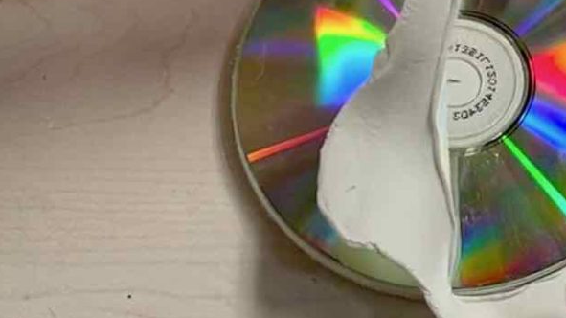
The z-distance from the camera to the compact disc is 48.2 cm.
